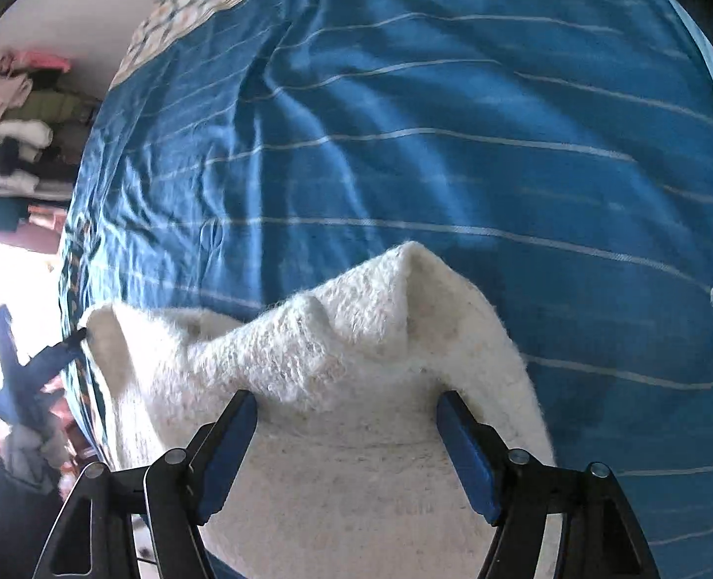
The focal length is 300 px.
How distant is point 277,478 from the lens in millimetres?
118

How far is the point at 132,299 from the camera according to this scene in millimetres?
316

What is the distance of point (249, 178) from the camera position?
0.764ft

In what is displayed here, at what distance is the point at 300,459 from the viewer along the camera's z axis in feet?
0.39

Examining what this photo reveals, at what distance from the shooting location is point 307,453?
11.9 cm

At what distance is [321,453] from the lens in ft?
0.39

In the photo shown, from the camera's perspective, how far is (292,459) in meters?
0.12

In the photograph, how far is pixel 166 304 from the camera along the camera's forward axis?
0.912 ft

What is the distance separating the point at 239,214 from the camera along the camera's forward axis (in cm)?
23.4
